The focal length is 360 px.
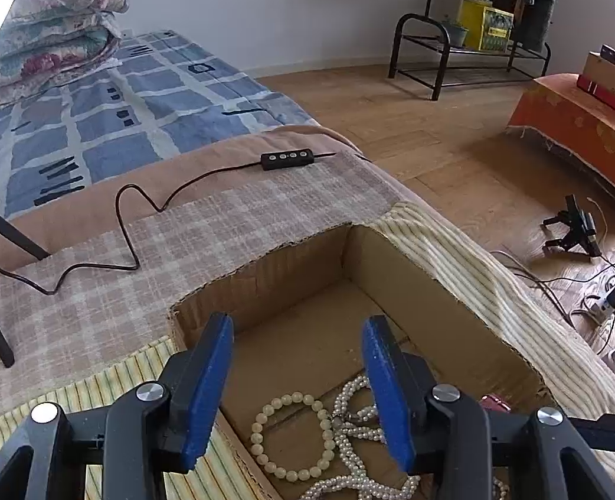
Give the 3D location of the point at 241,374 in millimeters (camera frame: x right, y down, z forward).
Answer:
(-47, 90, 248)

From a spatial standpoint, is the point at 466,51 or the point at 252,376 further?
the point at 466,51

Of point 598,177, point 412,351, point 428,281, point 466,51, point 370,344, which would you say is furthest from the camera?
point 466,51

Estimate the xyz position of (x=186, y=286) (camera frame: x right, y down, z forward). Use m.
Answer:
(-0.107, 0.033, 0.309)

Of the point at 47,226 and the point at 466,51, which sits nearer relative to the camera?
the point at 47,226

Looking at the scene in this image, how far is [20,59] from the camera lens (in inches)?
23.73

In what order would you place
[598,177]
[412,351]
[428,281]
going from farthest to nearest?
[598,177] > [412,351] > [428,281]

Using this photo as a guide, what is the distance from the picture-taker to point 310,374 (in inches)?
9.98

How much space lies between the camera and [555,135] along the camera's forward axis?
117.9 centimetres

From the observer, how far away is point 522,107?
4.077ft

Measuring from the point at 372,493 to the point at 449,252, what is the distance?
0.250 metres

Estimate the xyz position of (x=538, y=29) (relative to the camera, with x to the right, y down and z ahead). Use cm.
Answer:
(145.4, -133.2, 160.3)

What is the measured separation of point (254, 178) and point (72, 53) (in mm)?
722

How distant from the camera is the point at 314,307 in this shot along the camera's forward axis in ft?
0.963

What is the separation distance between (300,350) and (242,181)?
0.769ft

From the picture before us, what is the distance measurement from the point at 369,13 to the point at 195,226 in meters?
1.804

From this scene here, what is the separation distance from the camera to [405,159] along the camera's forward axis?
1120mm

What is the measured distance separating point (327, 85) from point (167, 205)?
1.386 m

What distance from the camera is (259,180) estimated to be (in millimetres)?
430

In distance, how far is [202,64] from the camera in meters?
0.813

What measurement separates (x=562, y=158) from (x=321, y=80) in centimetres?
116.9

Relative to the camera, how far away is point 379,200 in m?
0.413

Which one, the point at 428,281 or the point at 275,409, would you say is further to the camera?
the point at 428,281
